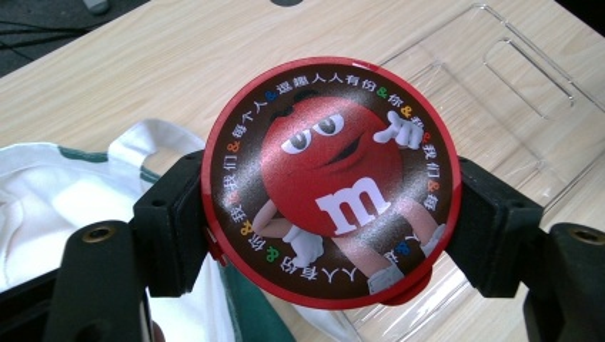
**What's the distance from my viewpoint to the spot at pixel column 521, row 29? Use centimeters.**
36.2

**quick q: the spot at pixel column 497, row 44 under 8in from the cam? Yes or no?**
No

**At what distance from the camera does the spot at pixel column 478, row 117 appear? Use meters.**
0.322

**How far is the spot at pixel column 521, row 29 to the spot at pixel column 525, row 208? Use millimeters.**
398

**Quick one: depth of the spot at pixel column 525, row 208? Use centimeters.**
7.1

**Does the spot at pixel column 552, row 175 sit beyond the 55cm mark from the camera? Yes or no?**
No

